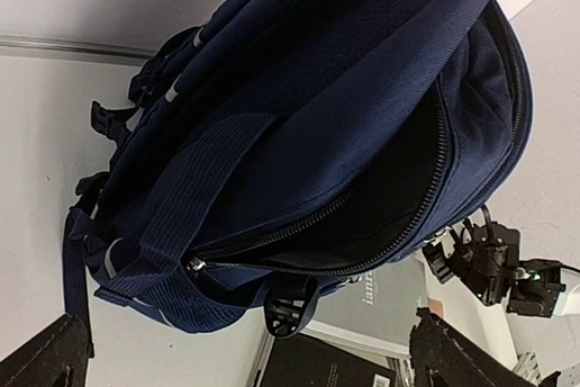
**Question:** sideways move needed to align with the zip @ 201,260?
**Answer:** 0.028 m to the left

**Question:** sideways move needed to align with the bag @ 344,111?
**Answer:** 0.033 m to the right

**Question:** sideways move needed to align with the black notebook @ 311,380?
**Answer:** 0.069 m to the right

**Question:** How far in front of the end effector tip, along its axis, is the bag @ 344,111?
**Answer:** Roughly 0.069 m

